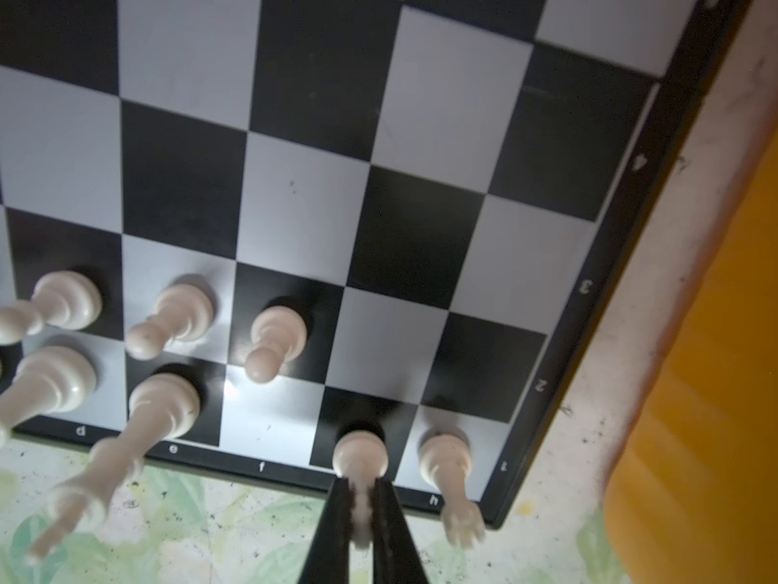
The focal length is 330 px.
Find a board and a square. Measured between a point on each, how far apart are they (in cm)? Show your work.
Board: pixel (397, 169), depth: about 8.5 cm
Square: pixel (456, 65), depth: about 7.8 cm
Gap in the image plane: about 2.4 cm
Depth gap = 8.5 - 7.8 = 0.7 cm
Distance = sqrt(gap in the image plane^2 + depth gap^2) = sqrt(2.4^2 + 0.7^2) = 2.5 cm
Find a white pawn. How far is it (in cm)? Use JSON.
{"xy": [64, 305], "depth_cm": 8.9}
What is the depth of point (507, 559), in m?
0.15
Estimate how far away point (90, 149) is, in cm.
8.4
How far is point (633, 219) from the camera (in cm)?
8.9
